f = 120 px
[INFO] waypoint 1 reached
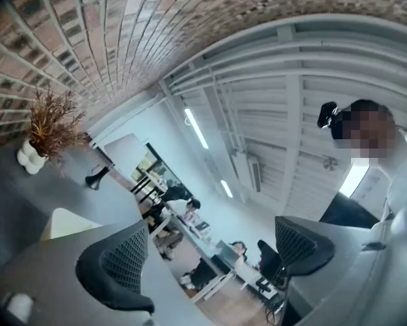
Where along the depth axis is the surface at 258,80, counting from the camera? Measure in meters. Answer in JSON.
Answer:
{"result_m": 1.46}
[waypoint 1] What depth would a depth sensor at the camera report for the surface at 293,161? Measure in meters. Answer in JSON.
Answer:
{"result_m": 1.79}
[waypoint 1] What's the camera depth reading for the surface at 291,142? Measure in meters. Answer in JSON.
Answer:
{"result_m": 1.59}
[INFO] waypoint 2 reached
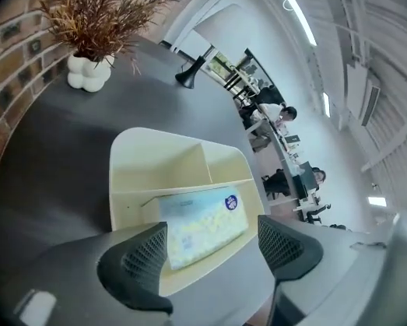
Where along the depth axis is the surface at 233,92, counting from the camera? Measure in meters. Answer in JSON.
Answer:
{"result_m": 3.19}
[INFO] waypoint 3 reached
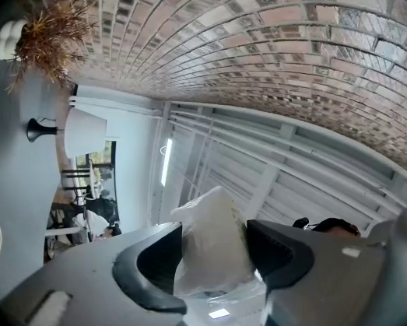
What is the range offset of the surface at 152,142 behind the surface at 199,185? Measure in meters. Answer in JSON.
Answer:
{"result_m": 1.32}
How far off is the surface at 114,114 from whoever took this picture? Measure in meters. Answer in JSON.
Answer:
{"result_m": 2.60}
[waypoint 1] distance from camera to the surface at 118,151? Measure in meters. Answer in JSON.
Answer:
{"result_m": 0.51}
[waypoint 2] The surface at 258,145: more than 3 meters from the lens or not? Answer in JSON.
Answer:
{"result": false}
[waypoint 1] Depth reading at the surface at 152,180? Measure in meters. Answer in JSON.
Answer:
{"result_m": 2.87}
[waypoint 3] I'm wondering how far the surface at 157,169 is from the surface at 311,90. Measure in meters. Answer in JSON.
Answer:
{"result_m": 3.64}
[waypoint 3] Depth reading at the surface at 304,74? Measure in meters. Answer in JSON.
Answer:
{"result_m": 0.30}
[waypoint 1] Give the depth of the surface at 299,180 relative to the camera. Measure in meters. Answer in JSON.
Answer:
{"result_m": 2.12}
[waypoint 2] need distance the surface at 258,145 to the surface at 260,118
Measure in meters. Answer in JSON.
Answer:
{"result_m": 0.48}
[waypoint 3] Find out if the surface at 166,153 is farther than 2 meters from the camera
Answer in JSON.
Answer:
{"result": true}
